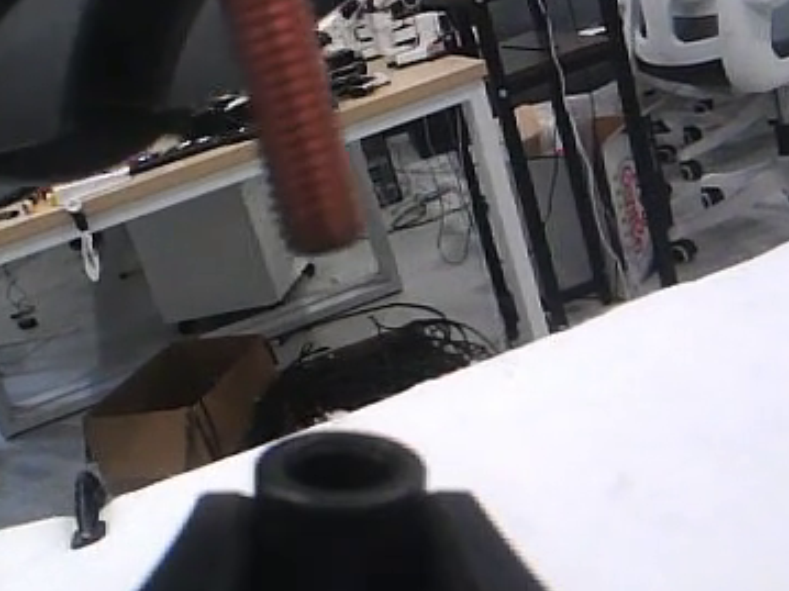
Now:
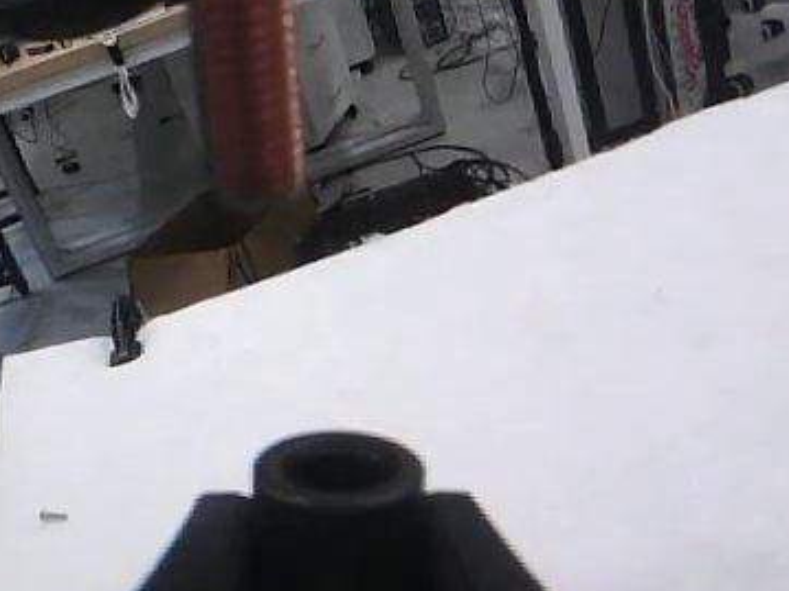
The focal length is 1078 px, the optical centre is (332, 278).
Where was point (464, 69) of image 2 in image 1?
[419, 229]
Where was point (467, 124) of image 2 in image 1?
[423, 282]
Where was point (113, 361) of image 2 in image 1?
[75, 543]
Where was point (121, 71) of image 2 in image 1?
[85, 236]
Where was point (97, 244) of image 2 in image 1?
[52, 402]
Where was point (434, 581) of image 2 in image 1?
on the gripper
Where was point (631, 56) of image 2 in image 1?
[580, 221]
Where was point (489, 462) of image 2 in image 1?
out of view
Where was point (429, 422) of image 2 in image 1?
out of view
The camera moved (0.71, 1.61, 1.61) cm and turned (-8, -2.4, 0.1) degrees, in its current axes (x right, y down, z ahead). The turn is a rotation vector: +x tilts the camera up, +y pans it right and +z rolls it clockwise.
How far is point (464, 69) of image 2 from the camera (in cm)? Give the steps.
Same point in image 1: (419, 229)
Lens distortion: small
With the camera's turn undone = (419, 229) rotated by (8, 2.4, -0.1) degrees = (466, 75)
Parallax in y = 75 - 69 = 6 px, too small to triangulate
Depth ≈ 306.9 cm
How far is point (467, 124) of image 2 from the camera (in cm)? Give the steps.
Same point in image 1: (423, 282)
Lens distortion: small
With the camera's turn undone = (423, 282) rotated by (8, 2.4, -0.1) degrees = (470, 130)
Parallax in y = 130 - 124 = 6 px, too small to triangulate
Depth ≈ 268.5 cm
